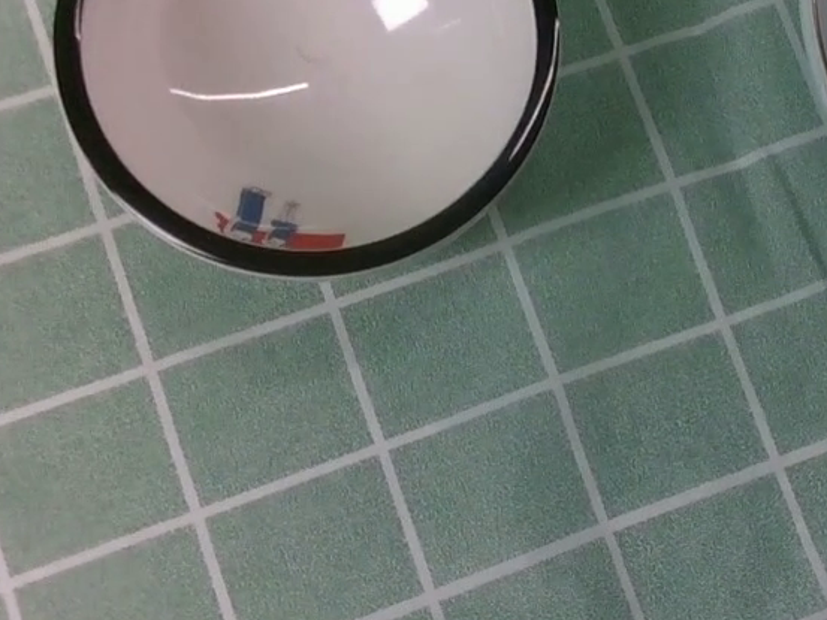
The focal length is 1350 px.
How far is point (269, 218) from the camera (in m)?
0.32
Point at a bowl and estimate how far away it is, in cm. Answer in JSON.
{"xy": [311, 29], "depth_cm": 34.0}
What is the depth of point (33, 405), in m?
0.34
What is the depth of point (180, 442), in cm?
34.2
